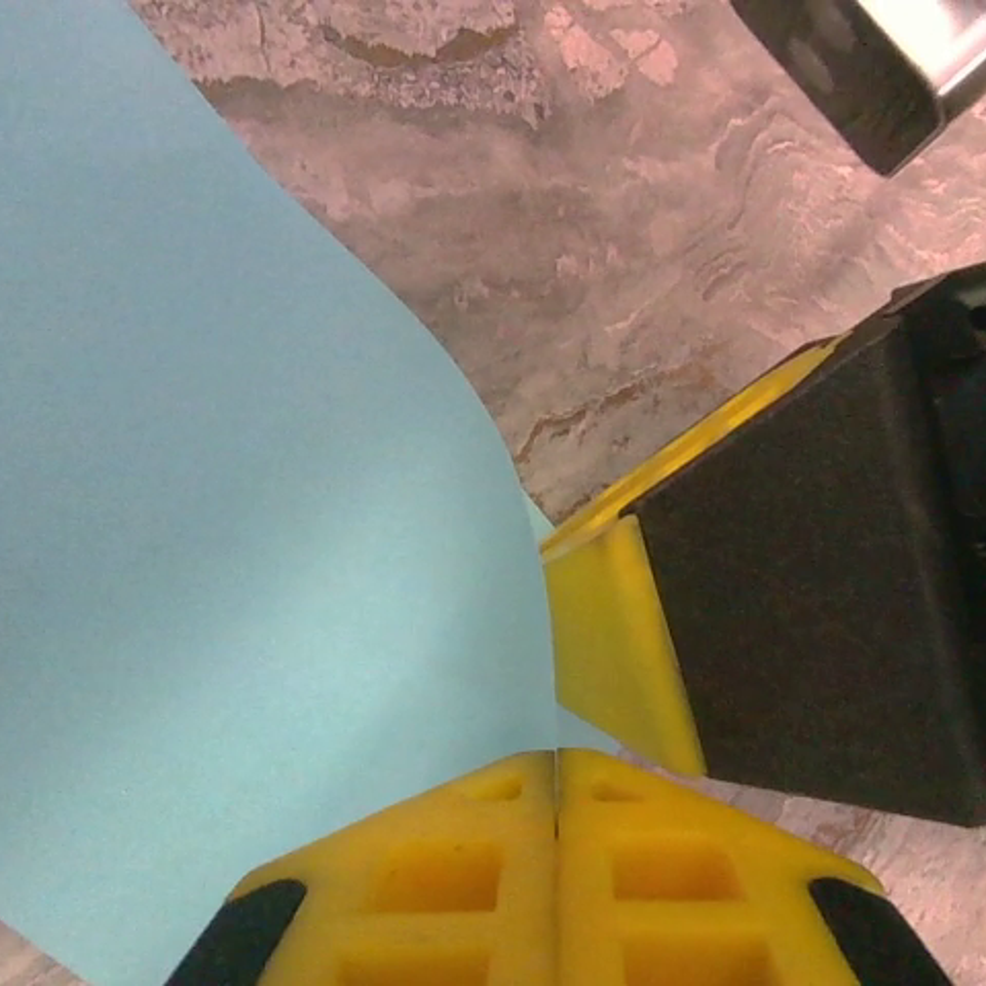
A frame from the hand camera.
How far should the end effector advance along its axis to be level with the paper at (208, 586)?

3.4 cm

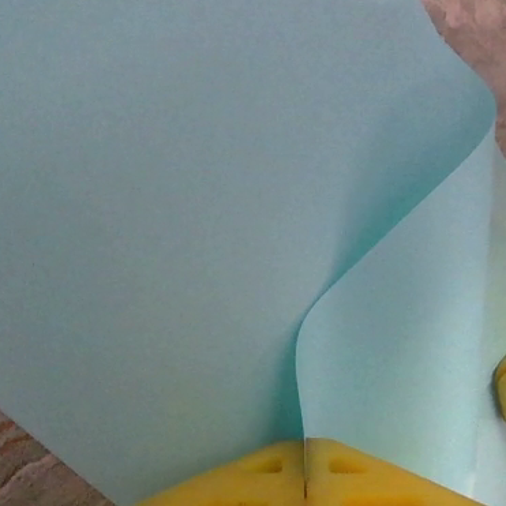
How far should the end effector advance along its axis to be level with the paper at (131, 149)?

0.9 cm

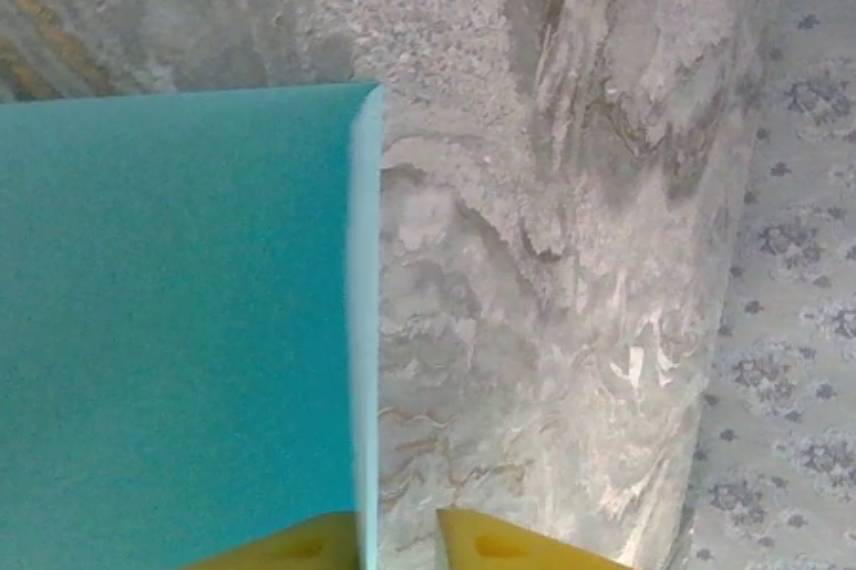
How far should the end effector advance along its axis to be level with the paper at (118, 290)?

2.6 cm

